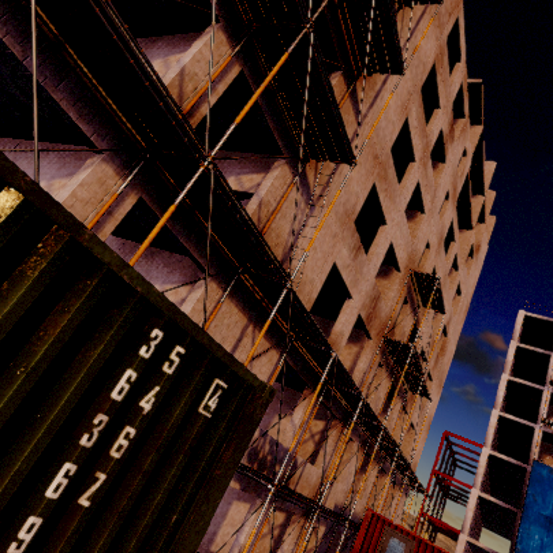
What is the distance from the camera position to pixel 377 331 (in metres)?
21.5

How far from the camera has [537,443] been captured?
135 feet

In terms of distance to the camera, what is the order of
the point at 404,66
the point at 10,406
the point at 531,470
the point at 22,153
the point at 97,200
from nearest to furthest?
1. the point at 10,406
2. the point at 97,200
3. the point at 22,153
4. the point at 404,66
5. the point at 531,470

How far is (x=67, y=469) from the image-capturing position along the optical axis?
2.25 m

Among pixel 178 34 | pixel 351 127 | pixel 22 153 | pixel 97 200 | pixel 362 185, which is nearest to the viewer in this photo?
pixel 97 200

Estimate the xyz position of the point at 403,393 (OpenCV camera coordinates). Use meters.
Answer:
(7.91, 7.12, 27.43)

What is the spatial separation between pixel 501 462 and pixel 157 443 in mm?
51278

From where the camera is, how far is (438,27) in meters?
19.6

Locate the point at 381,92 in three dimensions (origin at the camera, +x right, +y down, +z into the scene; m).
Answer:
(4.05, -7.11, 16.09)

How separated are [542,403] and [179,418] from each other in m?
51.1

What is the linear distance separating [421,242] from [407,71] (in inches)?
388

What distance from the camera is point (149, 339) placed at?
249 centimetres

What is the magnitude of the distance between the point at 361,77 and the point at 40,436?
15.1 m

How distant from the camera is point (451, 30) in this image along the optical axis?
75.1ft

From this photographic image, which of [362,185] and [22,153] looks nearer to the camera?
[22,153]

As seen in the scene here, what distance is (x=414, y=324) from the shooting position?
27293 mm

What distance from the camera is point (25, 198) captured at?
1.80m

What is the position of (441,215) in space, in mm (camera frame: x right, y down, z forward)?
(10604, -4021, 27348)

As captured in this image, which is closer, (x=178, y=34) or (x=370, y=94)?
(x=178, y=34)

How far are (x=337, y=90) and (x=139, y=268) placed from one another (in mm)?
8198

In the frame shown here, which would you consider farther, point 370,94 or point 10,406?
point 370,94

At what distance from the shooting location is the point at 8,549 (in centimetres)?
211

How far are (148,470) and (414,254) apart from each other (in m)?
22.9
